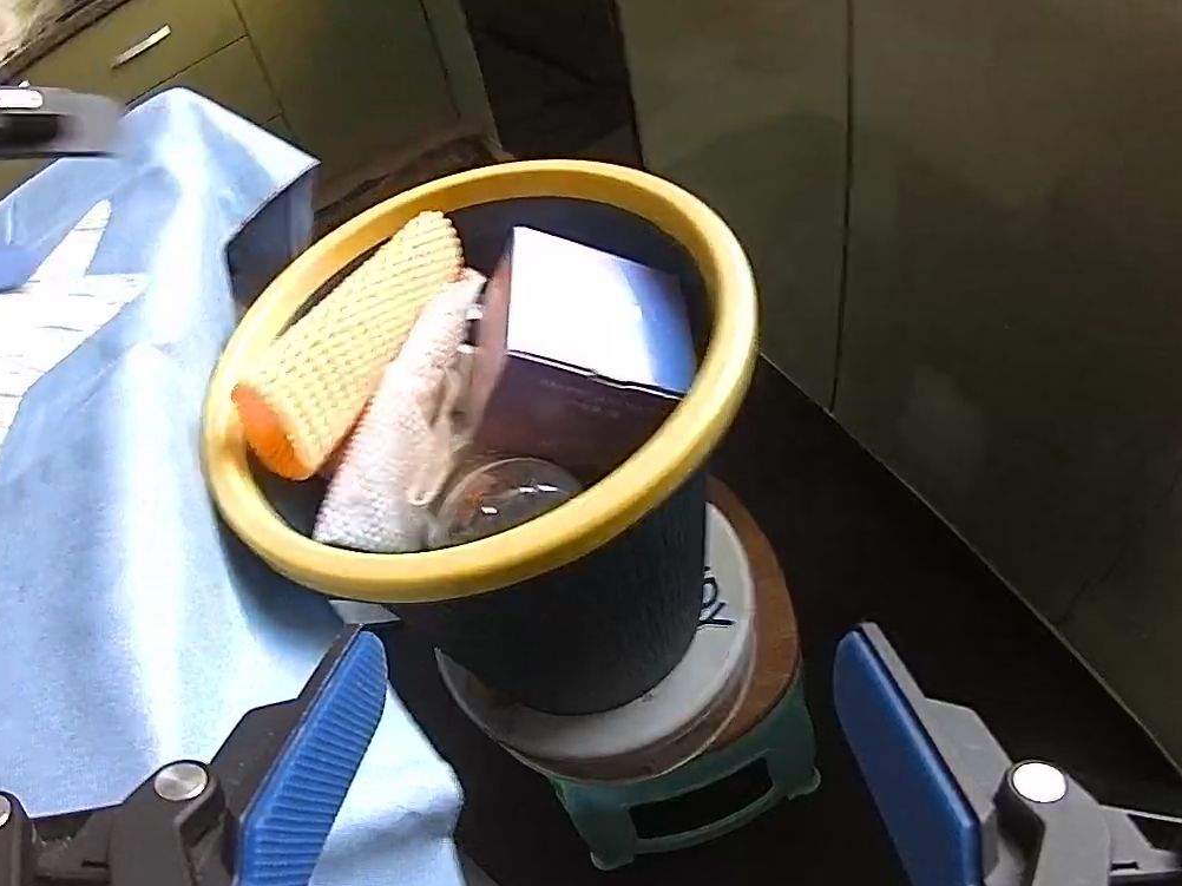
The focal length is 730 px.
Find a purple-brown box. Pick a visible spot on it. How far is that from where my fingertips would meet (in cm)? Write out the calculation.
Where the fingertips would meet: at (614, 654), depth ≈ 12.9 cm
Purple-brown box: at (580, 349), depth ≈ 26.0 cm
Forward = object depth - fingertip depth = 26.0 - 12.9 = 13.1 cm
Right of the fingertips ≈ -1.1 cm
Down from the fingertips ≈ -7.4 cm
Total distance = sqrt(forward^2 + right^2 + down^2) = sqrt(13.1^2 + (-1.1)^2 + (-7.4)^2) = 15.1 cm
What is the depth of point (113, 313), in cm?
26.6
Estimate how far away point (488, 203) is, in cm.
35.3
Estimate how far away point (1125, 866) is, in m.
0.057
